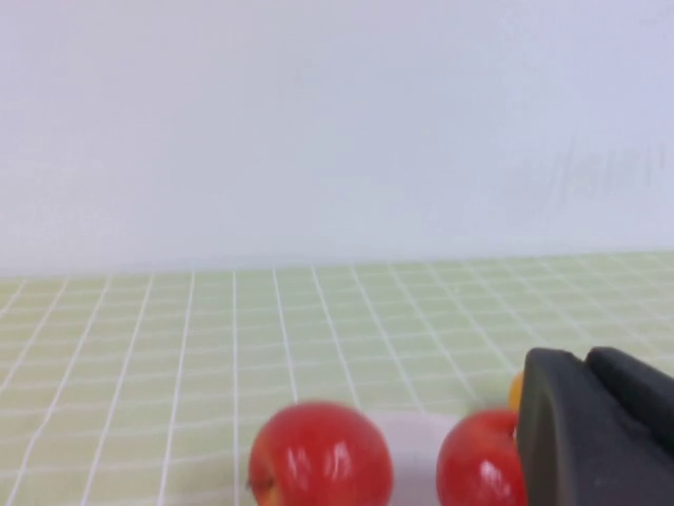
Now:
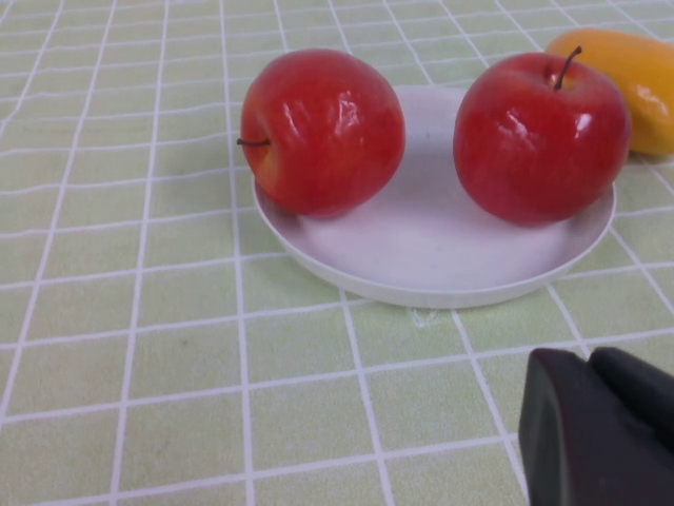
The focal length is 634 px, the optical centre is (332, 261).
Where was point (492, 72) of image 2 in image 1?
[466, 424]
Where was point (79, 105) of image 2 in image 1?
[102, 418]
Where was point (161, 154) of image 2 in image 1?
[172, 472]
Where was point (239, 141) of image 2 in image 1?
[246, 479]
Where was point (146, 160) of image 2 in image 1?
[159, 479]
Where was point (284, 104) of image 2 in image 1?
[288, 452]
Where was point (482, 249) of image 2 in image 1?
out of view
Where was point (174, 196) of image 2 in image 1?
out of view
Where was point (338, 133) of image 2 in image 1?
[334, 481]
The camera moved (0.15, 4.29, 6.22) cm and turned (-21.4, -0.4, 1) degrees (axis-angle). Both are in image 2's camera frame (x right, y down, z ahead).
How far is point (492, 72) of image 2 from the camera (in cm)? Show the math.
In image 1: (466, 424)
Lens distortion: small
Corrected for the turn = (466, 424) rotated by (21.4, 0.4, -1) degrees = (468, 181)
Disparity in y = 181 - 72 = 109 px
Pixels from centre = 181 - 261 = -80 px
Depth = (focal length * move down - pixels from centre * move ahead) / disparity = (634 * 4.29 - (-80) * 6.22) / 109 = (2719.86 - (-497.6)) / 109 = 3217.46 / 109 = 29.5 cm
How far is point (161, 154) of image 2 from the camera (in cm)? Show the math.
In image 1: (172, 472)
Lens distortion: small
Corrected for the turn = (172, 472) rotated by (21.4, 0.4, -1) degrees = (186, 230)
Disparity in y = 230 - 154 = 76 px
Pixels from centre = 230 - 261 = -31 px
Depth = (focal length * move down - pixels from centre * move ahead) / disparity = (634 * 4.29 - (-31) * 6.22) / 76 = (2719.86 - (-192.82)) / 76 = 2912.68 / 76 = 38.3 cm
